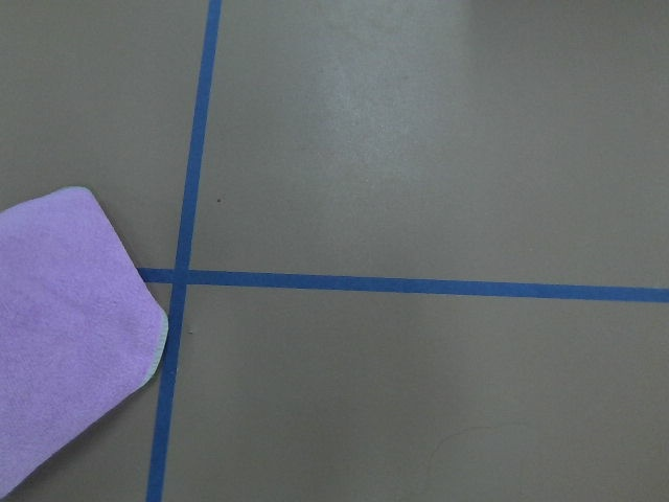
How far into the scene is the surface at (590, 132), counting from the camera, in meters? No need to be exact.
The camera is 0.37 meters from the surface at (590, 132).

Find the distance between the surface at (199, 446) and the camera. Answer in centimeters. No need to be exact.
It's about 31 centimeters away.

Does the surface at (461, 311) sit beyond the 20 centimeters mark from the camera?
yep

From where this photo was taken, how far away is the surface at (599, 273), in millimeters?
Looks like 346 millimeters.

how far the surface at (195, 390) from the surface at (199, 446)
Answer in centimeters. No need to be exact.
About 3 centimeters, straight-line.

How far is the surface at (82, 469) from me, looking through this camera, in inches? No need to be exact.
The surface at (82, 469) sits about 12 inches away.

